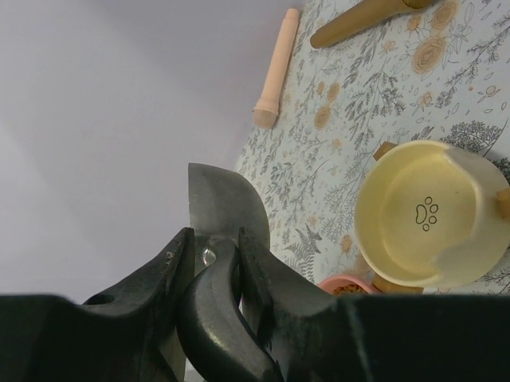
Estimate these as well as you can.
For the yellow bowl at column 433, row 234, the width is 12.6cm.
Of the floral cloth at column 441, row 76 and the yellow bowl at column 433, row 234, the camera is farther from the floral cloth.
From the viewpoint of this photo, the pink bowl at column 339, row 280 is 36.9cm away.
